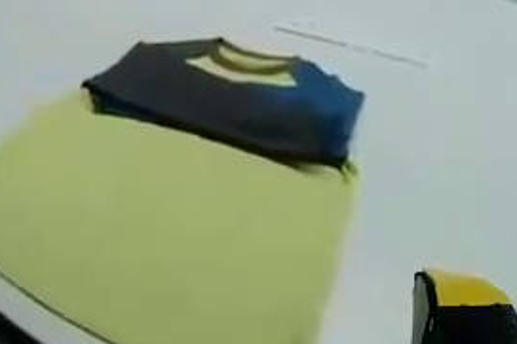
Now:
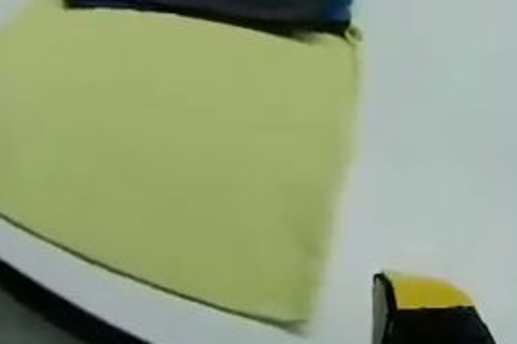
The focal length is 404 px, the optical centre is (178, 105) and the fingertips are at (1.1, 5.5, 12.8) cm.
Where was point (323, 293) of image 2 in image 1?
out of view
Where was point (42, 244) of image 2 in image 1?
[65, 324]
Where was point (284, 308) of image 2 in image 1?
out of view
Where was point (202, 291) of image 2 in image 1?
out of view
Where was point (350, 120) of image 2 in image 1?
[340, 246]
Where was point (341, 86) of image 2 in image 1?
[334, 217]
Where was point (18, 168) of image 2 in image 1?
[43, 252]
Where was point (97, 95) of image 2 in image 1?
[122, 203]
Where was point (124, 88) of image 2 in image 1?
[146, 199]
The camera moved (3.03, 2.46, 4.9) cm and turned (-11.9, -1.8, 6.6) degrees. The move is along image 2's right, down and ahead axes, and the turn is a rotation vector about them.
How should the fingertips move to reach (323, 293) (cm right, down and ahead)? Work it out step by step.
Same point in image 1: out of view, so can't triangulate
Depth ≈ 19.0 cm
Right of the camera ≈ 7.7 cm
Down from the camera ≈ 10.1 cm
From the fingertips = (right, down, depth) - fingertips = (7.7, 10.1, 19.0) - (1.1, 5.5, 12.8) = (6.6, 4.6, 6.2) cm
Is that point where the fingertips would close? no
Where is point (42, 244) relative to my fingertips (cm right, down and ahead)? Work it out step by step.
Same point in image 1: (65, 324)
Lens distortion: significant, but it mostly cancels in the depth
With the camera's turn undone = (65, 324) rotated by (11.9, 1.8, -6.6) degrees = (106, 234)
Disparity in x = 106 - 42 = 64 px
Pixels from centre = 106 - 178 = -72 px
Depth = (focal length × move right - pixels from centre × move ahead) / disparity = (404 × 3.03 - (-72) × 4.9) / 64 = (1224.12 - (-352.8)) / 64 = 1576.92 / 64 = 24.6 cm
Right of the camera ≈ -9.0 cm
Down from the camera ≈ 9.2 cm
From the fingertips = (right, down, depth) - fingertips = (-9.0, 9.2, 24.6) - (1.1, 5.5, 12.8) = (-10.1, 3.7, 11.8) cm
Is that point where the fingertips would close? no
